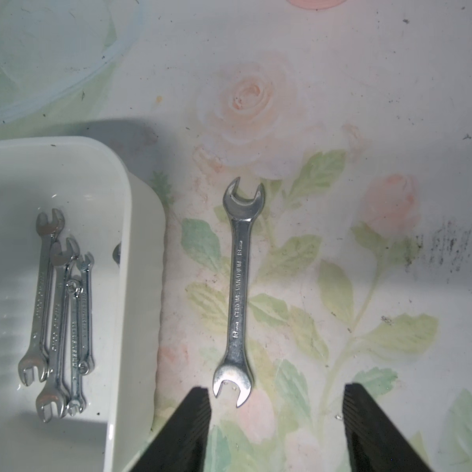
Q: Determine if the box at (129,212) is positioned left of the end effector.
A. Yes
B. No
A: A. Yes
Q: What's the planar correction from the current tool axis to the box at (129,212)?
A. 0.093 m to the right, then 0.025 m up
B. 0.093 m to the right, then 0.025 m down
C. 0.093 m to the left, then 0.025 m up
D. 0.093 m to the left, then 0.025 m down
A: C. 0.093 m to the left, then 0.025 m up
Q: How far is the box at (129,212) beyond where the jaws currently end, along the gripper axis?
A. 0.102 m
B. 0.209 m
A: A. 0.102 m
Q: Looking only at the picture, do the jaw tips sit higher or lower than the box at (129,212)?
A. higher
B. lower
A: B. lower
